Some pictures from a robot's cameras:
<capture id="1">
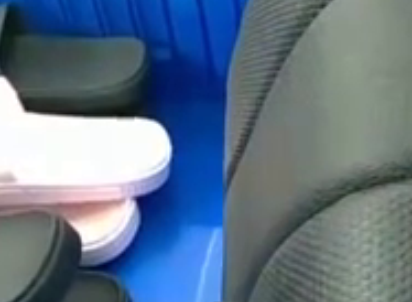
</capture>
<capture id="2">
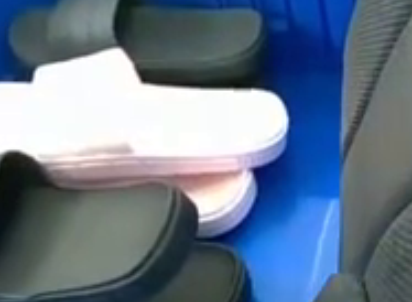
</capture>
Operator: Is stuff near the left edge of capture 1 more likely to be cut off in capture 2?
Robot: No
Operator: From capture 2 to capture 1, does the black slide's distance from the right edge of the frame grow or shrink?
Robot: Grow
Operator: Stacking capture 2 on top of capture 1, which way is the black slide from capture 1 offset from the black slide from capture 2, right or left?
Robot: Left
